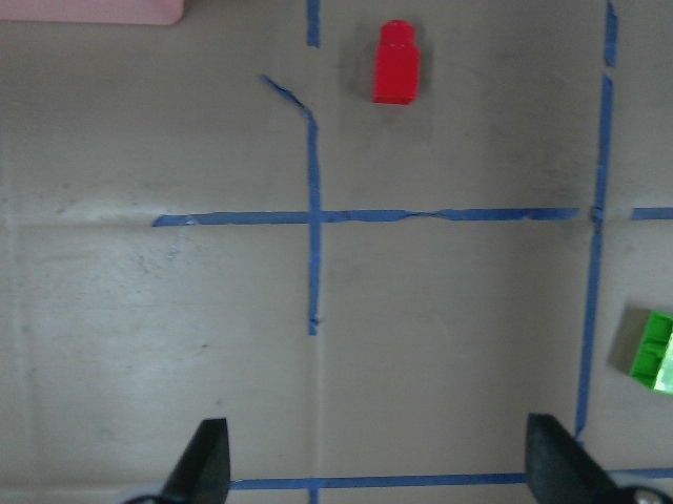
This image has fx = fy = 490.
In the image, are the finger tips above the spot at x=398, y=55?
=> No.
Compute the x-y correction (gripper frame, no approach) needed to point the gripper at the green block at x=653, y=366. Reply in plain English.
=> The alignment correction needed for the green block at x=653, y=366 in the gripper's frame is 0.259 meters to the right and 0.070 meters down.
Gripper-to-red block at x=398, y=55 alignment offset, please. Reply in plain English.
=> You'd go 0.031 meters to the right and 0.179 meters up.
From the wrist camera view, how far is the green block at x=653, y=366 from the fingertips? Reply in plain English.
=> Around 0.371 meters, I'd say.
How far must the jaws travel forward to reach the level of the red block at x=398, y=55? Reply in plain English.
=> Close to 0.218 meters.
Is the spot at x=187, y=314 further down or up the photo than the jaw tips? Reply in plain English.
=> In the photo, the spot at x=187, y=314 appears further up.
